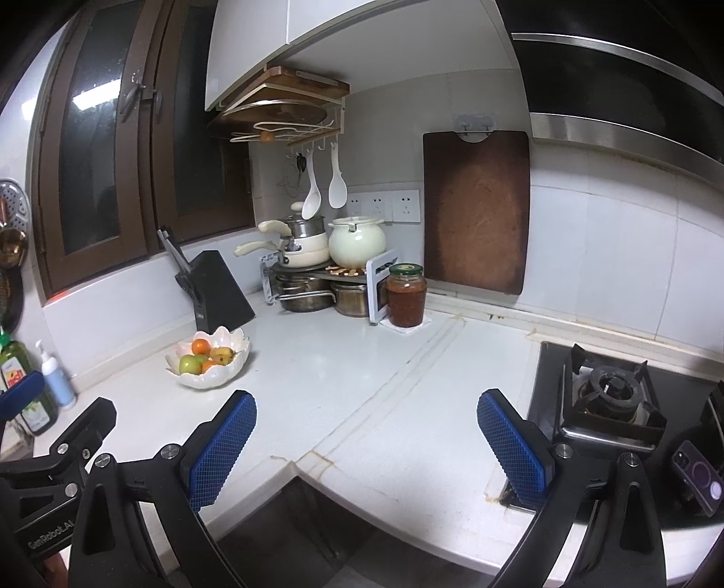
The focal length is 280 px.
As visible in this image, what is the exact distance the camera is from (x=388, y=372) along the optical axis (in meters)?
0.528

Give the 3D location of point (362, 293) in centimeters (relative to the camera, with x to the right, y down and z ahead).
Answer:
(-1.0, -4.7, 73.3)

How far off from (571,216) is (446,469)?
571 millimetres

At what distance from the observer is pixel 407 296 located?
2.124 feet

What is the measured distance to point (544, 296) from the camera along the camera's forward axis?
58.3 centimetres

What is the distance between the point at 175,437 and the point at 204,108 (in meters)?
0.930

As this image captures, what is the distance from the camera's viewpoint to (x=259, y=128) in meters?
0.532

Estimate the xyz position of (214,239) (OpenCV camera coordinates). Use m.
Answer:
(-0.466, -0.219, 0.748)

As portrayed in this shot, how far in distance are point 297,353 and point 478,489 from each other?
46.0cm

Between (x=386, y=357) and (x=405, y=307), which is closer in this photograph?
(x=386, y=357)

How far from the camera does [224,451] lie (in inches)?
3.10

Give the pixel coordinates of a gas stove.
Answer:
[611,398]

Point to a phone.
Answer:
(697, 475)

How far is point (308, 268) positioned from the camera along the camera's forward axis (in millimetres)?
771

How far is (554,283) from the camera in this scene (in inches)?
21.85

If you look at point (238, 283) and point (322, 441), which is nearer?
point (322, 441)

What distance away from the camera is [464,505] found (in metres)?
0.257

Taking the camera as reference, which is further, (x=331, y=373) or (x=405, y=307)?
(x=405, y=307)

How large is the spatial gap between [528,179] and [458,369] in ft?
1.447
